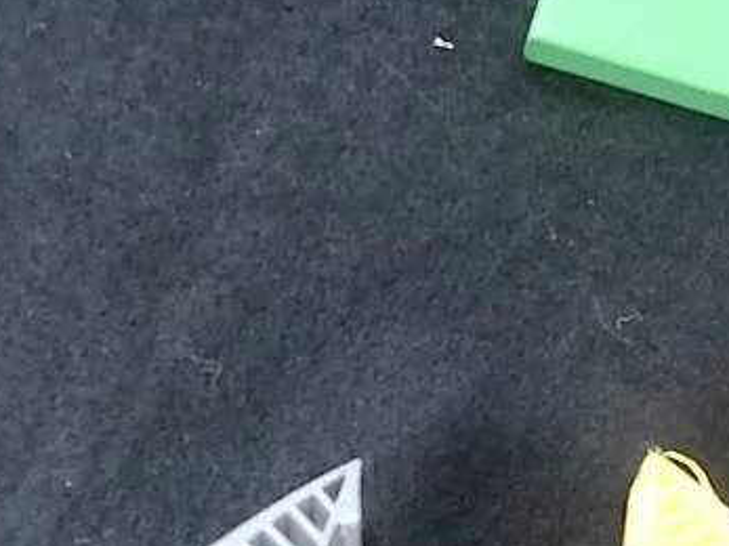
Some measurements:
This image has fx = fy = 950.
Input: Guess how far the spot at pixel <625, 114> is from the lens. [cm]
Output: 15.6 cm
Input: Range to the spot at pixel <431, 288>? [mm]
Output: 152 mm
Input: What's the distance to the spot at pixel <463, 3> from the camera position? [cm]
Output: 16.2 cm
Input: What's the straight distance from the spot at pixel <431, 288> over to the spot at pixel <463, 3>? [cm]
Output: 4.9 cm
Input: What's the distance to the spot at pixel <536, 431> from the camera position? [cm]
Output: 14.6 cm
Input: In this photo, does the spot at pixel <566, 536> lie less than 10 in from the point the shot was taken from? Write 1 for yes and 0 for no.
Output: 1
